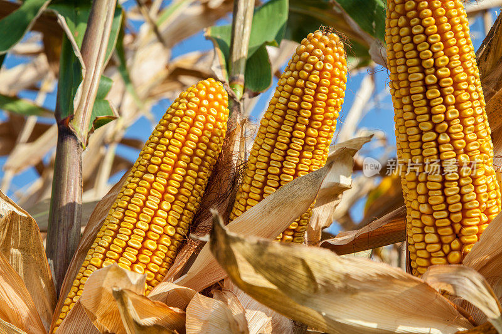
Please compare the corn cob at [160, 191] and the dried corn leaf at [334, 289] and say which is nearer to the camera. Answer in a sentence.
Looking at the corn cob at [160, 191] and the dried corn leaf at [334, 289], the camera sits closer to the dried corn leaf.
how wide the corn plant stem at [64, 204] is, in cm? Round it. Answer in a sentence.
To grasp the corn plant stem at [64, 204], the gripper must open about 2 centimetres.
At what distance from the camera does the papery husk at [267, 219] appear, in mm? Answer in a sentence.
Relative to the camera, the papery husk at [267, 219] sits at a depth of 394 millimetres.
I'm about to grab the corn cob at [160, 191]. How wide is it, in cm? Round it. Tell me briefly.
The corn cob at [160, 191] is roughly 5 centimetres across.
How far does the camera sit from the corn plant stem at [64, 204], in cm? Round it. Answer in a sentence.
In this image, the depth of the corn plant stem at [64, 204] is roughly 49 centimetres.
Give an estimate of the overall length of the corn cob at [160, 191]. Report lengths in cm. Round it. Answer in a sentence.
The real-world length of the corn cob at [160, 191] comes to approximately 20 centimetres.
